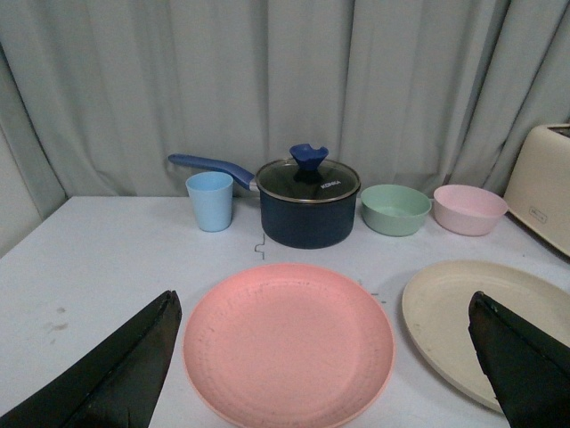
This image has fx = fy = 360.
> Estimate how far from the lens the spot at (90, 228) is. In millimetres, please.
It's about 612 millimeters away.
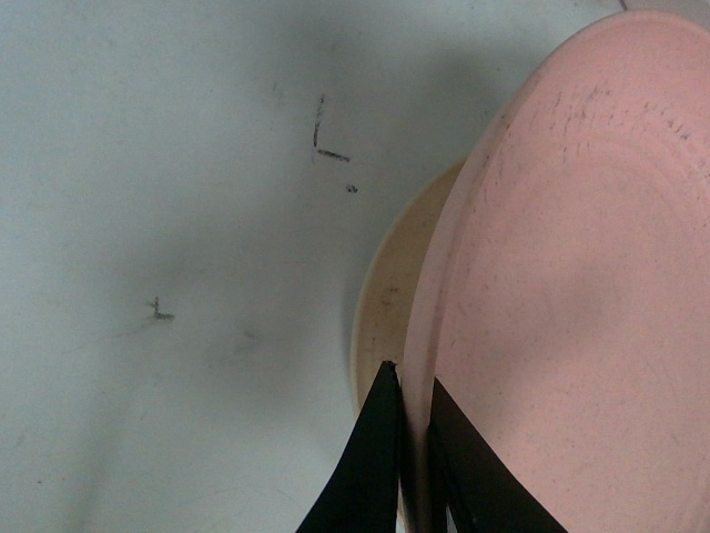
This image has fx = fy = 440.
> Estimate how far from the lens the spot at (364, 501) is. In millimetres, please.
It's about 62 millimeters away.
